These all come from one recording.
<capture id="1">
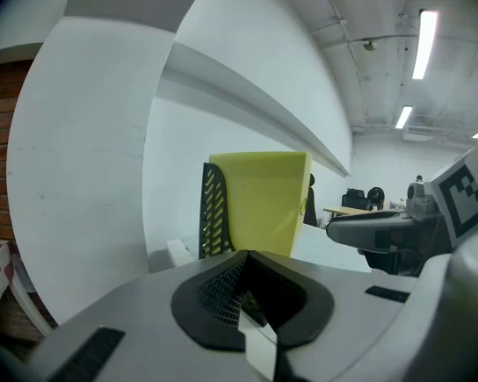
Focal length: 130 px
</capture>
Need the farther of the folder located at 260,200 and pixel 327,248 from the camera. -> pixel 327,248
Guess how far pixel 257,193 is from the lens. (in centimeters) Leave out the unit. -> 23
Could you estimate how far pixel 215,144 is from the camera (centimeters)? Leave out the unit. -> 63
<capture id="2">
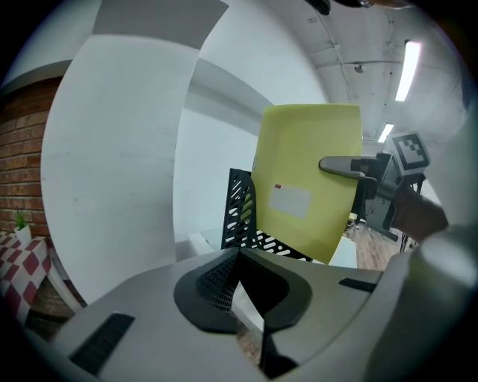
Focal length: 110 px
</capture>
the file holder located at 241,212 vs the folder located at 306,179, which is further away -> file holder
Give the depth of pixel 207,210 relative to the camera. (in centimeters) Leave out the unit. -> 58
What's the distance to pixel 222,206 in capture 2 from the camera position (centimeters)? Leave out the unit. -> 64
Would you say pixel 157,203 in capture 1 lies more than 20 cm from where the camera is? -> Yes.
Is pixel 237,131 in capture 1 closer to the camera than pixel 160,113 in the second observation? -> No.
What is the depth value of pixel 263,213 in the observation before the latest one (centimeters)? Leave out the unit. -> 23
